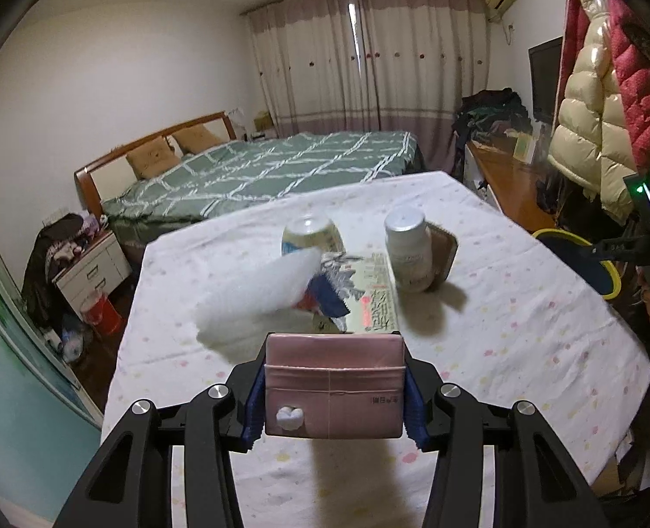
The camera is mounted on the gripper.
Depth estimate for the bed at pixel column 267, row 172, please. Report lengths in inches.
59.8
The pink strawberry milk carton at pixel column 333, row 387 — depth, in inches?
3.3
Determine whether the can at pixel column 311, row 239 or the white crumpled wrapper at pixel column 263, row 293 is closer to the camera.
white crumpled wrapper
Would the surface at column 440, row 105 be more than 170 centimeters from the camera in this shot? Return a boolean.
True
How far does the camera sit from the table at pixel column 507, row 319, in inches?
8.9
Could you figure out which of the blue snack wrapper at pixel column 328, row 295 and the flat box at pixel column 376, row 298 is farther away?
flat box
